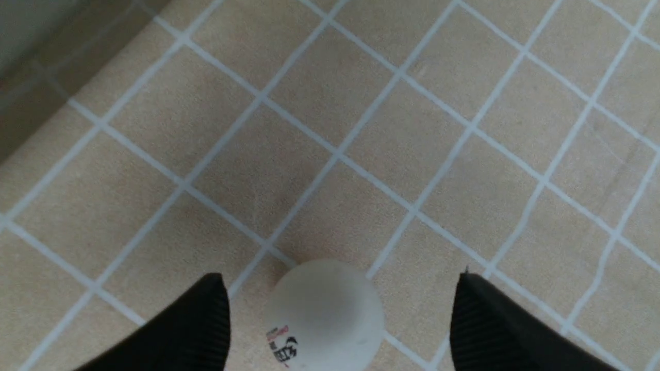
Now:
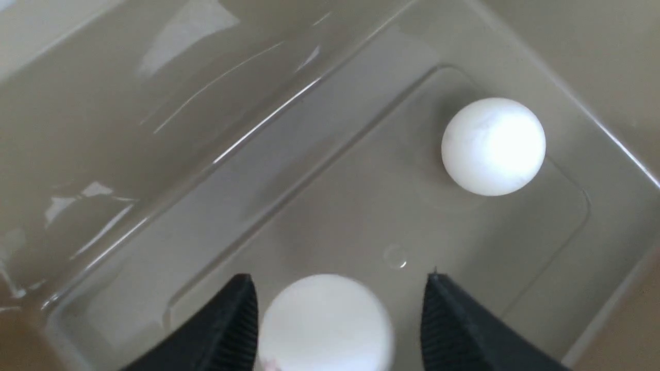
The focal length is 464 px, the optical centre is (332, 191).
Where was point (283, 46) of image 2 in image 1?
out of view
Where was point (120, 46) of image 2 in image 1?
out of view
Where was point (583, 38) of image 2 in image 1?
out of view
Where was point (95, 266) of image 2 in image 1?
out of view
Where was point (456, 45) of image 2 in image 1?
out of view
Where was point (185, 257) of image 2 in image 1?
out of view
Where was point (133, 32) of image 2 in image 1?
out of view
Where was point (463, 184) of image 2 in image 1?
out of view
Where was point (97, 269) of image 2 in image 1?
out of view
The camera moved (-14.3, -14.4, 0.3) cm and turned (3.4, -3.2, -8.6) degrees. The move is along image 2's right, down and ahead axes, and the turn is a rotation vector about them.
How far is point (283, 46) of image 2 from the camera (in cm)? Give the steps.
Same point in image 1: out of view, so can't triangulate
Estimated depth ≈ 18.2 cm
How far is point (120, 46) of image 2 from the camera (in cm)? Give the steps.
Same point in image 1: out of view, so can't triangulate
Estimated depth ≈ 12.3 cm
